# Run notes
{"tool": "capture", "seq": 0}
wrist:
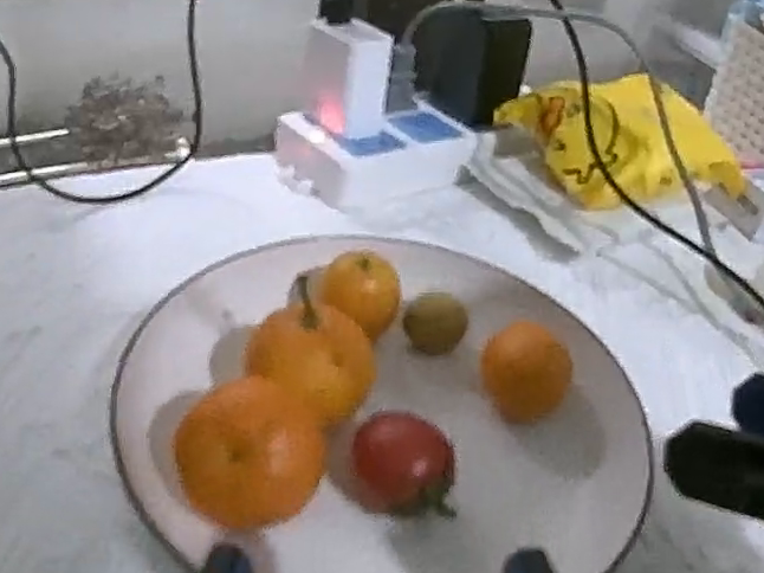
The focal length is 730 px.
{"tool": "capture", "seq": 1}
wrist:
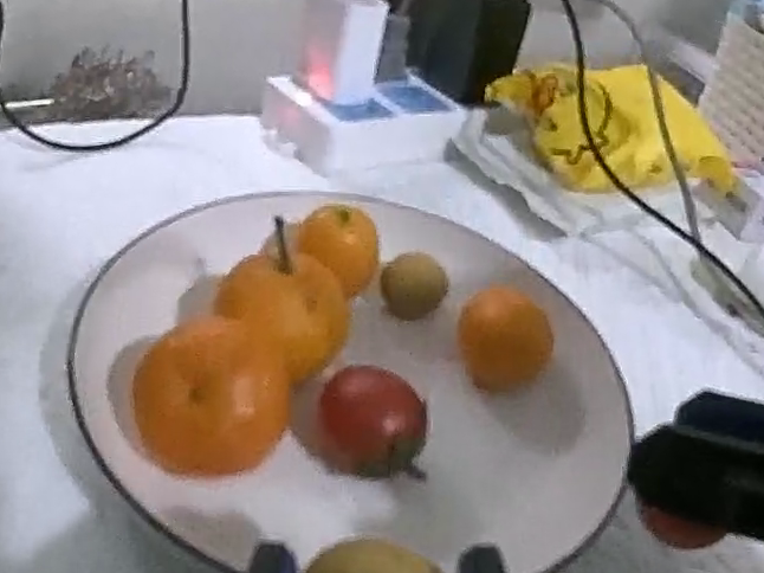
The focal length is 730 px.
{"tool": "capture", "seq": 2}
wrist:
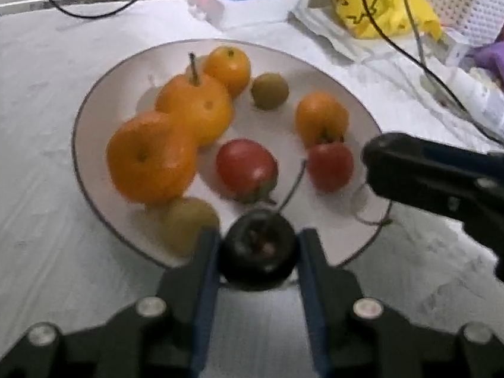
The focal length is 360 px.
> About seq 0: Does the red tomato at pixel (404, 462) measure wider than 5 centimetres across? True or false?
False
